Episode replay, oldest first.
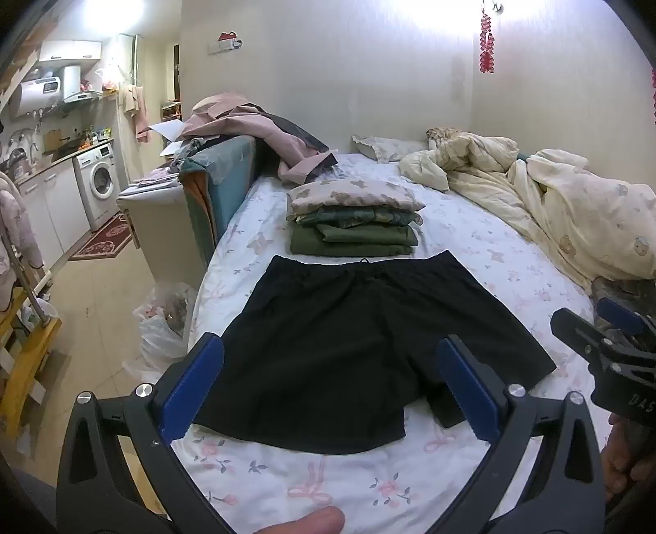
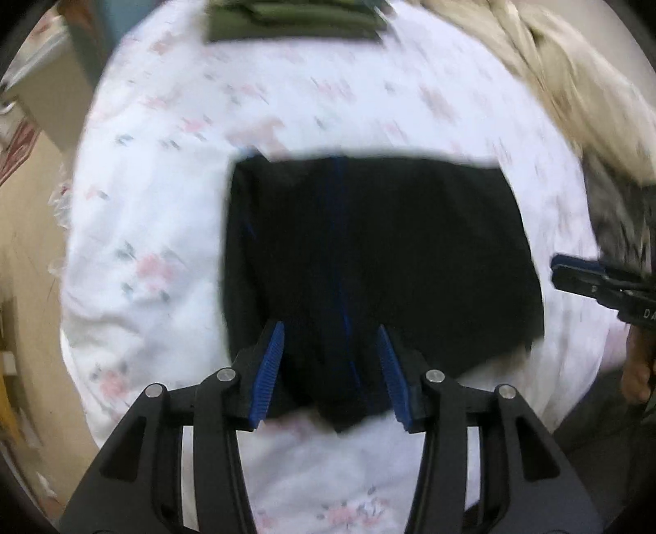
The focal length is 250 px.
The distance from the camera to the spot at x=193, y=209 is 0.159 meters.
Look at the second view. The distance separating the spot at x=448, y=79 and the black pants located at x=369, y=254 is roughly 0.372 meters.
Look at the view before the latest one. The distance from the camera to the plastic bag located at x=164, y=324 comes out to 0.710 meters.
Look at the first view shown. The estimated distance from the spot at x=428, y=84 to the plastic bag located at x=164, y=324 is 1.998 meters.
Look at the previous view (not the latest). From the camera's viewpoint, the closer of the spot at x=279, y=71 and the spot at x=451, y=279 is the spot at x=451, y=279.
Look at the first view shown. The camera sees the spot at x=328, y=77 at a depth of 1.269 meters.
